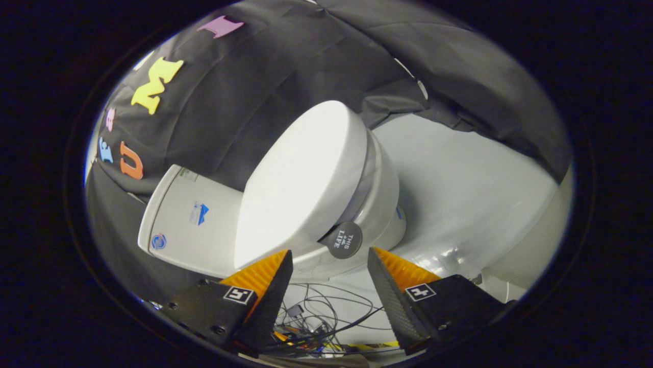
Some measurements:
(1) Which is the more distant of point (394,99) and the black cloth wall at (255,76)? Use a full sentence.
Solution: Of point (394,99) and the black cloth wall at (255,76), the camera is farther from point (394,99).
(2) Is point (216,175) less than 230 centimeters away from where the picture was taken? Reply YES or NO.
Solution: YES.
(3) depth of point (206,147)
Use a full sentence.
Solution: From the lens, point (206,147) is about 78.6 centimeters away.
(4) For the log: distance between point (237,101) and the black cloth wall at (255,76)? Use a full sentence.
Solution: A string stretched from point (237,101) to the black cloth wall at (255,76) would measure 18.8 centimeters.
